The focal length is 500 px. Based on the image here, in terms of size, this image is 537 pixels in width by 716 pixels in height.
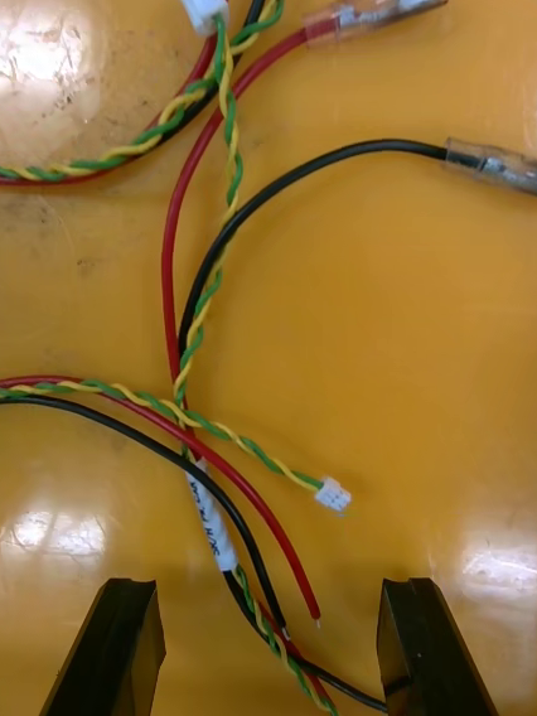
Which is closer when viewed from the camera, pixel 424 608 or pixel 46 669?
pixel 424 608

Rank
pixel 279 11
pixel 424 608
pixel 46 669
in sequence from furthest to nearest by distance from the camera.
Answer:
pixel 46 669 > pixel 424 608 > pixel 279 11

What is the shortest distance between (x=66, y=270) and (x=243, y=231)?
0.114 feet

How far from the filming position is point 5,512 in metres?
0.109

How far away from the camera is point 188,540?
0.353 ft

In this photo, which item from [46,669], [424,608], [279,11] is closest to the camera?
[279,11]

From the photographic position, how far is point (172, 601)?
0.368 feet

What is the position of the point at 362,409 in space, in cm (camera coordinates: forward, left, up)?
(9.7, -1.8, -1.0)

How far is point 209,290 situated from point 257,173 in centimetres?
2.2

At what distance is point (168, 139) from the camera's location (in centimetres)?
8.6

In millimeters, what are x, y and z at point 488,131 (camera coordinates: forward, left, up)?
(83, -37, 38)

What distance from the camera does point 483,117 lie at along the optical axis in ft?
0.270

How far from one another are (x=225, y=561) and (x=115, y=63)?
96 millimetres

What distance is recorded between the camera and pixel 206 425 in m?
0.092

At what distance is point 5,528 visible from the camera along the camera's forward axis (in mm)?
110

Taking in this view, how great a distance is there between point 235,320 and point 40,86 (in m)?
0.053

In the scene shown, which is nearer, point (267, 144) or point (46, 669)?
point (267, 144)

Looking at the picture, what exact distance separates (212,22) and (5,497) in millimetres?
101

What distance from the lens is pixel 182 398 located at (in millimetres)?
94

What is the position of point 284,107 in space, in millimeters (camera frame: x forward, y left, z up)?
(84, -3, 43)

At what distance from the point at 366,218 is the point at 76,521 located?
0.285 ft

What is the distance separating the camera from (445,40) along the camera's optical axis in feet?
0.261
